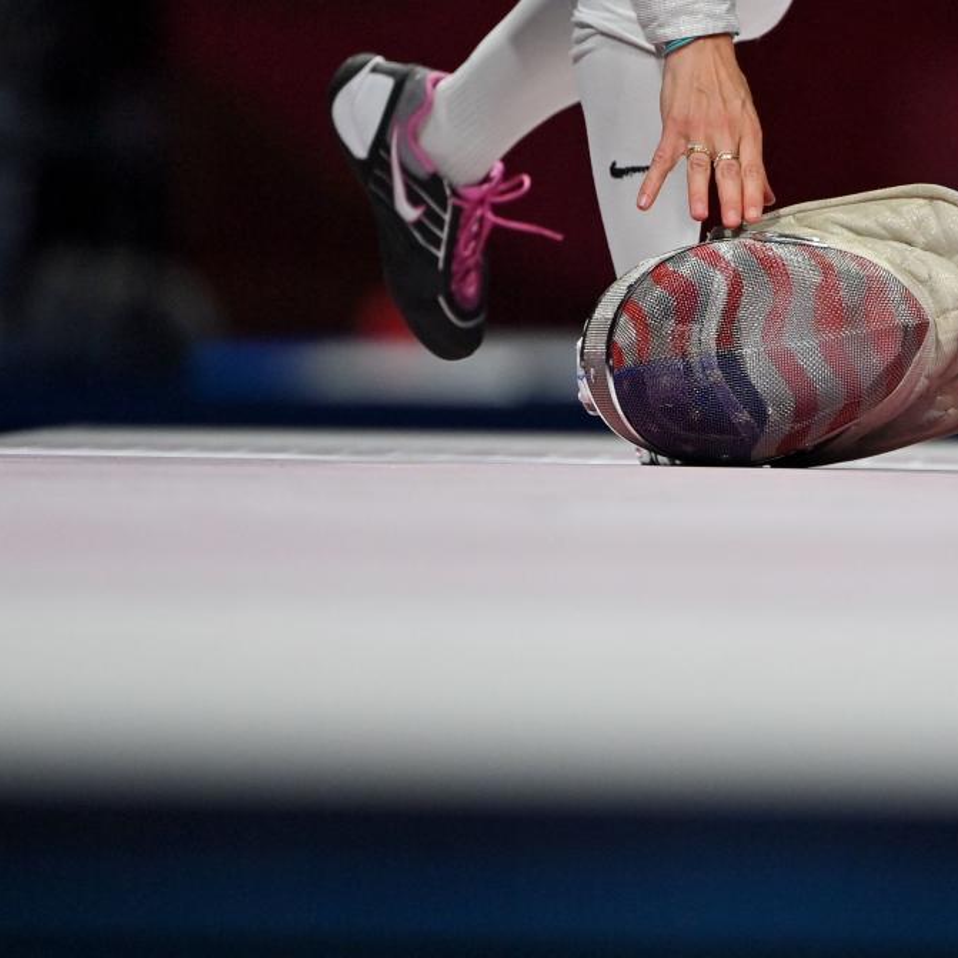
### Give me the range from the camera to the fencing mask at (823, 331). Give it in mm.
Approx. 1738 mm.

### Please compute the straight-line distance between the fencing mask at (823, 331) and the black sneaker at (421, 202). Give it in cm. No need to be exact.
Approx. 65 cm.

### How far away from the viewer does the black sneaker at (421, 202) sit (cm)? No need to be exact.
Approx. 230 cm.

